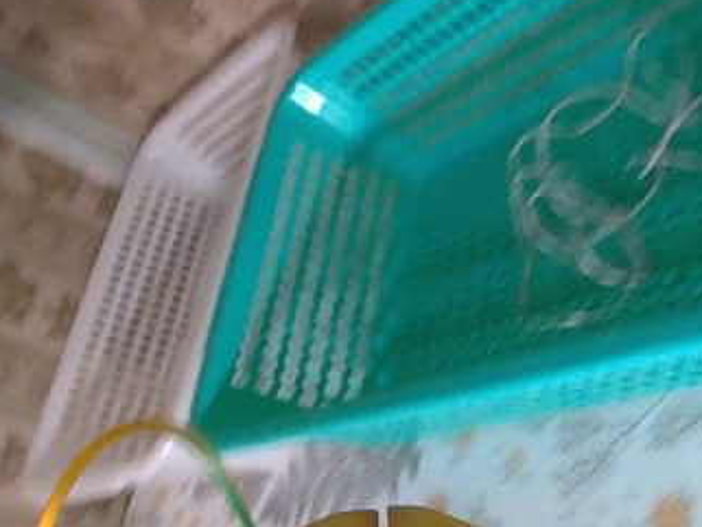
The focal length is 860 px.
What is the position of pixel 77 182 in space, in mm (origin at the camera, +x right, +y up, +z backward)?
(-280, 83, -880)

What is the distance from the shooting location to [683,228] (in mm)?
379

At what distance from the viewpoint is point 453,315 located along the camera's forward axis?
1.598 feet

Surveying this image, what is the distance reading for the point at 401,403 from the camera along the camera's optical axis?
322 mm

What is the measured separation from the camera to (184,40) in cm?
74.8

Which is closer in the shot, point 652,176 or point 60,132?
point 652,176

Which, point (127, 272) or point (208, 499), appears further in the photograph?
point (127, 272)

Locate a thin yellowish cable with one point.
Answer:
[101,442]

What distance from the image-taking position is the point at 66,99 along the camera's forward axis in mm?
856

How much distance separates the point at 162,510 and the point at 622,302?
1.473ft

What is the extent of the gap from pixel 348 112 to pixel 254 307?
147 millimetres

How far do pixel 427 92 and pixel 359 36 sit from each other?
56 mm

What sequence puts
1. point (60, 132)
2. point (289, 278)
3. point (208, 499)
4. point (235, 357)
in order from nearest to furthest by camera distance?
point (235, 357), point (289, 278), point (208, 499), point (60, 132)

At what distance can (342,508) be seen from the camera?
50.6 centimetres

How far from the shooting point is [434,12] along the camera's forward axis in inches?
18.87

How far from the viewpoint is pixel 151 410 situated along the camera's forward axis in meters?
0.718

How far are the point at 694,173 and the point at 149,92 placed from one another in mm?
575

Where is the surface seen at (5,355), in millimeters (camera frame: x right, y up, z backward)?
(-318, -84, -794)
